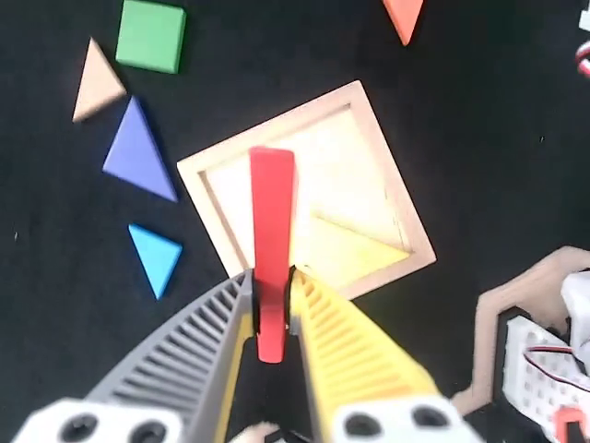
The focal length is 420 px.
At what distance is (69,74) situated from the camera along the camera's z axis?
25.7cm

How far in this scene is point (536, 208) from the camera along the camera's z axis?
263mm

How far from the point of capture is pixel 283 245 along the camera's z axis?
0.113 m

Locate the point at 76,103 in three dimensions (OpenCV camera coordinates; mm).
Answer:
(-126, -68, 255)

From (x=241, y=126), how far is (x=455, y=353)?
0.648ft

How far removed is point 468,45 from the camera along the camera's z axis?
0.255 m

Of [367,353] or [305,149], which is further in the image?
[305,149]

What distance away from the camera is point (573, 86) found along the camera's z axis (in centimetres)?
25.7

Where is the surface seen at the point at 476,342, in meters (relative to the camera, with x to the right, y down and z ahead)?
(0.122, 0.081, 0.269)

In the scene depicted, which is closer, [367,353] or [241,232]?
[367,353]

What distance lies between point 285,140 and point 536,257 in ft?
0.571

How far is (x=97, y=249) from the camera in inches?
10.41

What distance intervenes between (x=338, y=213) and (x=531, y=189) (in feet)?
0.396

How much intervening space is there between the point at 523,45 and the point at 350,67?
10.5 centimetres

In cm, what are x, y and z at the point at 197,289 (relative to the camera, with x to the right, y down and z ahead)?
(-5.5, 4.6, 26.6)

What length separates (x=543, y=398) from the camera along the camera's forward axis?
0.780 ft

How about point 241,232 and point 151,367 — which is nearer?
point 151,367

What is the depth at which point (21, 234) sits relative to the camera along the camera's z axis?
0.264 meters

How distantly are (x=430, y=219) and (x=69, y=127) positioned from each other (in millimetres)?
230

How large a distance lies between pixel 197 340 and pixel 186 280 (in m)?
0.175

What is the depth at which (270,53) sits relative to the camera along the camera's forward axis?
0.255 metres
